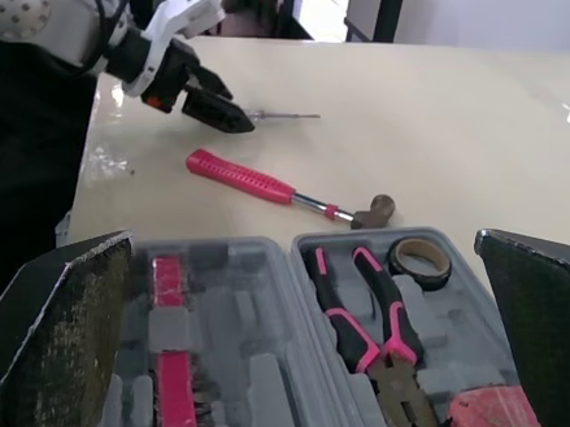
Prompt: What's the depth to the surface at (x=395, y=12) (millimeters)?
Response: 1247

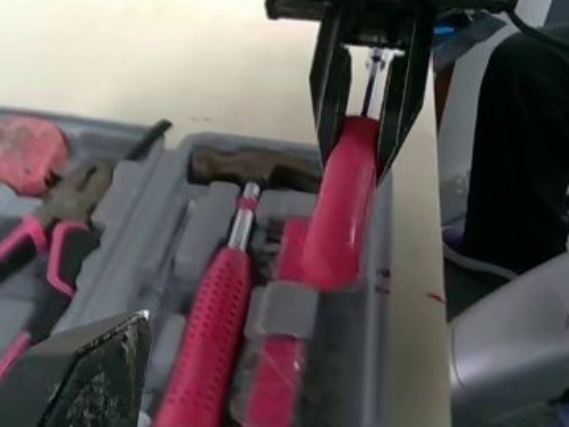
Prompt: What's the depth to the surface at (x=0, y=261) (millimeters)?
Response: 267

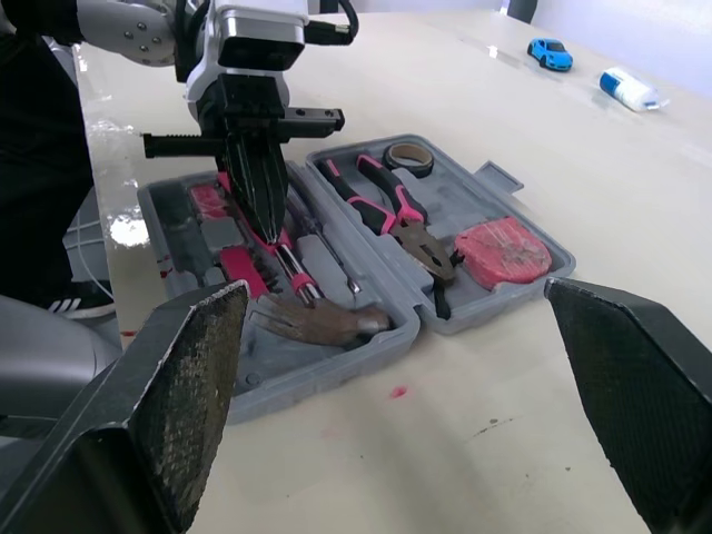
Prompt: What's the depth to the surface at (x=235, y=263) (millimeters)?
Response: 261

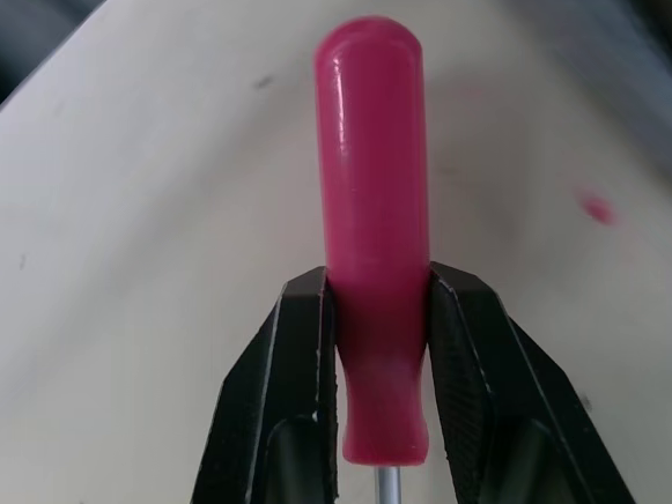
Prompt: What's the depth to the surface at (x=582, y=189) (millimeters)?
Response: 105

